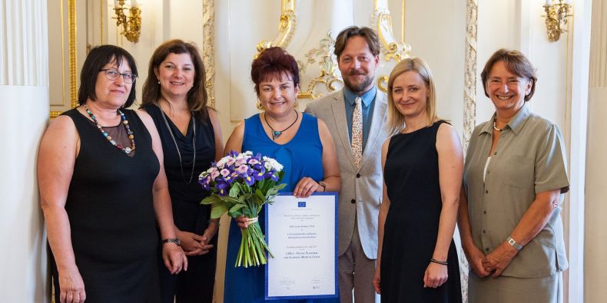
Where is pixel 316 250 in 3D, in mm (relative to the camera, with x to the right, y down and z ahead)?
(60, 441, 2592)

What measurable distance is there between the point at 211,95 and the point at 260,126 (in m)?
1.25

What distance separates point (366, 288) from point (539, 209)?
3.29ft

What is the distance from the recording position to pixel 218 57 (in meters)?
3.98

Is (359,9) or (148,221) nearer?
(148,221)

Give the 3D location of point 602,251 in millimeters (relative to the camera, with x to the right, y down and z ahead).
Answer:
(1219, 410, 2371)

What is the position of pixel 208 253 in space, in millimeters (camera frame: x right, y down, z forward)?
(-479, 516, 2938)

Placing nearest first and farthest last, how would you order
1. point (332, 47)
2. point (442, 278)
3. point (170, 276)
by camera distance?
point (442, 278) → point (170, 276) → point (332, 47)

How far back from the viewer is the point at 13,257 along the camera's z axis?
7.16 ft

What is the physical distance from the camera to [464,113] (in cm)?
379

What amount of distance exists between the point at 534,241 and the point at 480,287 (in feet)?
1.06

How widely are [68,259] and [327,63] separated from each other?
2096 millimetres

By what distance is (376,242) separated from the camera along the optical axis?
2.96 m

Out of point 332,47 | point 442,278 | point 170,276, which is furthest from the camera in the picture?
point 332,47

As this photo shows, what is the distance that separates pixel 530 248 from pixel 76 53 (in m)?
3.54

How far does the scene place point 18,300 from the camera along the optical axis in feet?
7.23

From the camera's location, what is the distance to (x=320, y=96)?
3.80m

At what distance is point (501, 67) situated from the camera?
8.07 feet

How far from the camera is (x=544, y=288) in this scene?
2.34 m

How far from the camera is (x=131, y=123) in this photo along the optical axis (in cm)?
246

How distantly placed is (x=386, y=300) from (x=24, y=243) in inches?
58.4

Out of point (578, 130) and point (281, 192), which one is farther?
point (578, 130)

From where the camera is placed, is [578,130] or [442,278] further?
[578,130]
